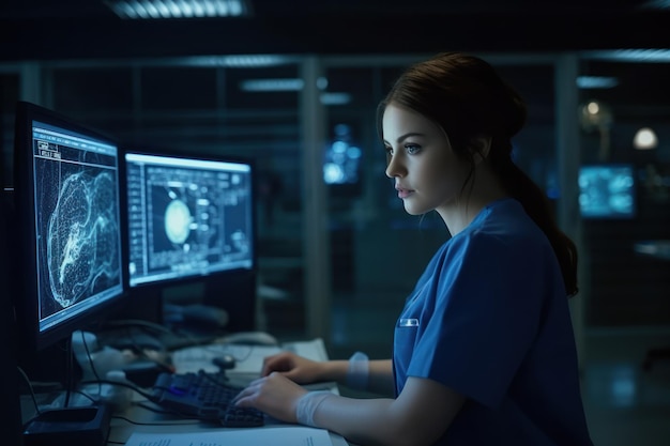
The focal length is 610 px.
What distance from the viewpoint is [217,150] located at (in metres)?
5.56

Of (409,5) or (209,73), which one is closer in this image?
(409,5)

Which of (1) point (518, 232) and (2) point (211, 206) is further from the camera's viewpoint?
(2) point (211, 206)

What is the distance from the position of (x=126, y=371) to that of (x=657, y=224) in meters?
6.52

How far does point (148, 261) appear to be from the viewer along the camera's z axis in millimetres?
1617

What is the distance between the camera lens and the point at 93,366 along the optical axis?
138 centimetres

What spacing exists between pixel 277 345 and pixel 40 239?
1.06m

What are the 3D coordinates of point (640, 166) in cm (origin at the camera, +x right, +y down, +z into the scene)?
(304, -57, 610)

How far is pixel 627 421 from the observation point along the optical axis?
345 cm

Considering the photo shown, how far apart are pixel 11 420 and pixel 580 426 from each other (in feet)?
2.74

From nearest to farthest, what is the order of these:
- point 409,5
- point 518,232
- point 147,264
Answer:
point 518,232 → point 147,264 → point 409,5

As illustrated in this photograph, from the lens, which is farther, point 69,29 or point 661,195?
point 661,195

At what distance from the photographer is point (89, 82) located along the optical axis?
6660mm

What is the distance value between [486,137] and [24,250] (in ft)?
2.46

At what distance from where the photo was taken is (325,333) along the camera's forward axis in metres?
4.56

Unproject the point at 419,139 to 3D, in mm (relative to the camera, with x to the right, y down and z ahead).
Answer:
(141, -140, 1029)

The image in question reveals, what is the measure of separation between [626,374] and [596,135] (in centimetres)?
264

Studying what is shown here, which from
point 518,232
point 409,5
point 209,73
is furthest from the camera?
point 209,73

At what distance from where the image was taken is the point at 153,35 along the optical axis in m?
4.36

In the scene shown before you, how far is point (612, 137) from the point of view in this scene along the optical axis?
6.13m

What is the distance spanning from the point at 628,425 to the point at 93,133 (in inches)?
129

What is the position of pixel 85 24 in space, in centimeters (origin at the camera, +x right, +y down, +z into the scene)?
(-178, -142, 437)

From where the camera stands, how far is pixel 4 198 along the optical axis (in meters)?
0.90
